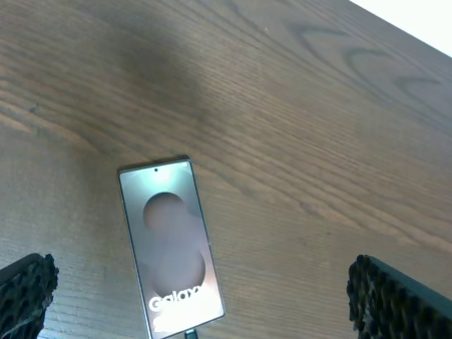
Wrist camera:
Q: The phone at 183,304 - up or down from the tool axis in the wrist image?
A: Down
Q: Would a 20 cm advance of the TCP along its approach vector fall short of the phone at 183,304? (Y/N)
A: N
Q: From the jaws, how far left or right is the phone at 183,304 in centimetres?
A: 1.8 cm to the left
